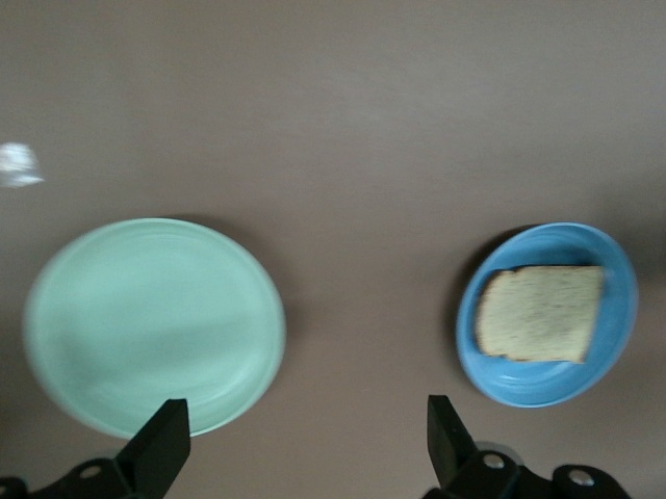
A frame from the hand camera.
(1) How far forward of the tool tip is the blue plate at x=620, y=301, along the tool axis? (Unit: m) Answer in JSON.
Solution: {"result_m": 0.256}
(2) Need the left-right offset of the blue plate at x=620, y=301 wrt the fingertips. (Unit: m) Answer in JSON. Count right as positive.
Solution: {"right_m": 0.309}
